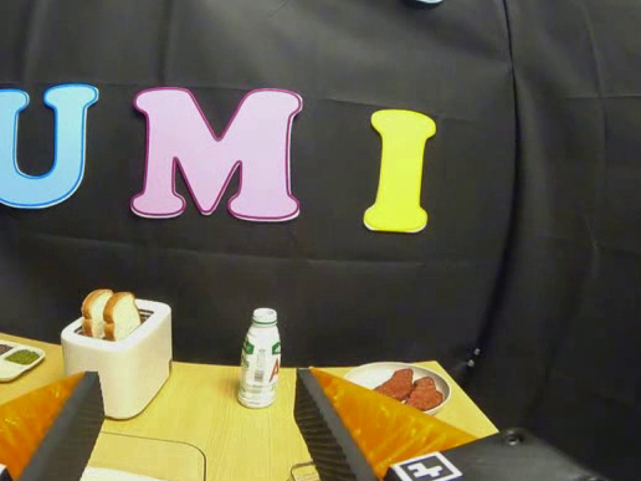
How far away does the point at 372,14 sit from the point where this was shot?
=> 86.9 cm.
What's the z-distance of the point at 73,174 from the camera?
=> 72.6 cm.
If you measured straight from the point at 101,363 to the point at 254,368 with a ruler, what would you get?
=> 24.5 cm.
